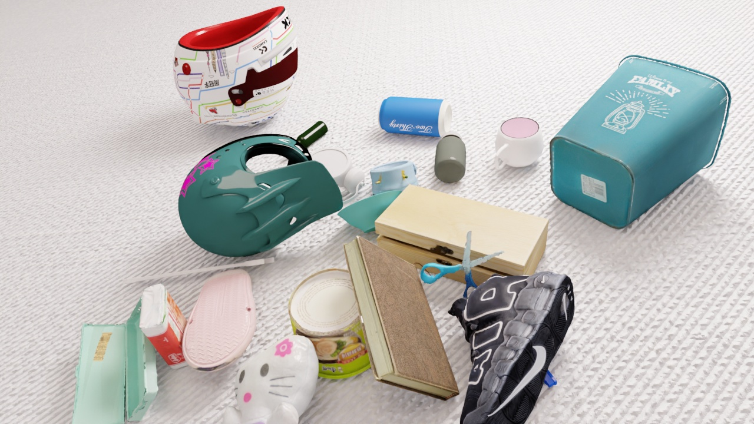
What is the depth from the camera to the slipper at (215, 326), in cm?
84.1
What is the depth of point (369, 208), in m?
0.926
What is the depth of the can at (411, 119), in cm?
115.8
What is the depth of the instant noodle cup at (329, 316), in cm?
77.5
